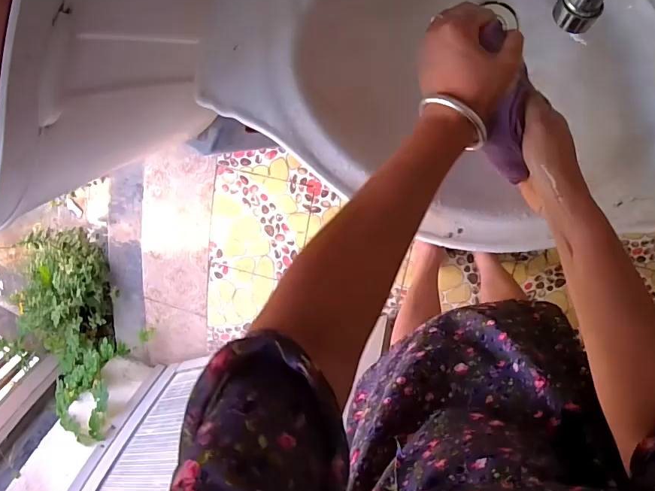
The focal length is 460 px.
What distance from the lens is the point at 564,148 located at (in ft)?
1.17

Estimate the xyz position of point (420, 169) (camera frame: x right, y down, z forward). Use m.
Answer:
(0.070, -0.058, 0.347)

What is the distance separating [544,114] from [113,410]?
5.434 ft

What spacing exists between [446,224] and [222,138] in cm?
44.3

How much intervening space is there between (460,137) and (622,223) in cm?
21.8

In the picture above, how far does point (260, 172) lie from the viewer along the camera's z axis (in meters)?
1.30

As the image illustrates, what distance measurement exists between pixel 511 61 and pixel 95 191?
1709mm

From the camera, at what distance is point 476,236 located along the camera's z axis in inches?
18.37

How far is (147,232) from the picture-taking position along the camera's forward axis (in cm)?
146.2

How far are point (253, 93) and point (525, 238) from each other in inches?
12.77

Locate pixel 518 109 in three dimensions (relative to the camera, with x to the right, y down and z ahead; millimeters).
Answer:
(162, -122, 368)

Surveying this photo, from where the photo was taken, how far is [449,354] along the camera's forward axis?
692 mm

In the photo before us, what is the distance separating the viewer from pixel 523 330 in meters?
0.70

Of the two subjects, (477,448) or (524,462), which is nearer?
(524,462)

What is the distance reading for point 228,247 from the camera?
4.638ft

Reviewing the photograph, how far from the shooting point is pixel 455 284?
127.6cm

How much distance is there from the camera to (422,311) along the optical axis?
39.26 inches

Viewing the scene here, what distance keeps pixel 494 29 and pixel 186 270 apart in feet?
4.32

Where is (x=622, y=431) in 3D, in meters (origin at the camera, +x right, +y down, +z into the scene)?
(0.232, 0.159, 0.302)
